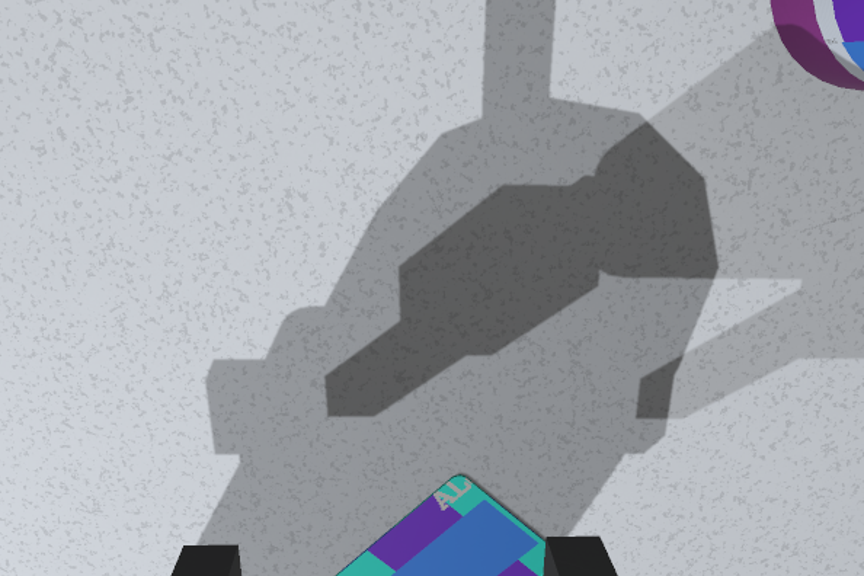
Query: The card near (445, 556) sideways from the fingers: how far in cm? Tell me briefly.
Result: Roughly 1.7 cm to the right.
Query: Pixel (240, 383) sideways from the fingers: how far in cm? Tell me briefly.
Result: Roughly 4.3 cm to the left.
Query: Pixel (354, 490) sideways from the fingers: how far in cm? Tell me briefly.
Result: Roughly 1.1 cm to the left.
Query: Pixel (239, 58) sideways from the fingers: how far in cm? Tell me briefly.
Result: Roughly 3.6 cm to the left.
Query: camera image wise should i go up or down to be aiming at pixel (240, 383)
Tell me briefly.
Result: Up, as the camera sees it.
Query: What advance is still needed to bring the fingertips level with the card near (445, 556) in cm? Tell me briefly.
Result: I'd say 3.4 cm.
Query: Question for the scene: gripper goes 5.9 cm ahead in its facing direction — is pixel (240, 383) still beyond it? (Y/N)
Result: N
